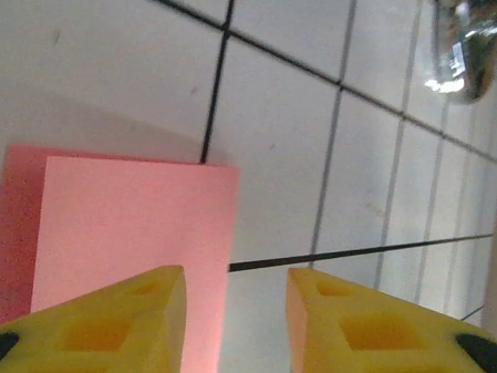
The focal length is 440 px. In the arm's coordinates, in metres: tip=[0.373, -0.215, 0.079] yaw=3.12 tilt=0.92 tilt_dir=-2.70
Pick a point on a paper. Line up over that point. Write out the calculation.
Paper: pixel (131, 237)
Going straight down, the gripper lands at: (91, 231)
Offset right in the picture ≈ 0.015 m
Offset up in the picture ≈ -0.006 m
Picture right, in the arm's axes = (cos(yaw), sin(yaw)) = (cos(3.12), sin(3.12)) = (-1.000, 0.022)
Picture up, in the arm's axes = (-sin(yaw), cos(yaw)) = (-0.022, -1.000)
Move = offset right × picture right + offset up × picture up = 0.015 × (-1.000, 0.022) + (-0.006) × (-0.022, -1.000) = (-0.015, 0.006) m
Goal = tip + move = (0.373, -0.215) + (-0.015, 0.006) = (0.358, -0.209) m
Length of the move = √((-0.015)² + 0.006²) = 0.016 m
Already lined up (within 0.02 m)? 0.016 < 0.02, so yes
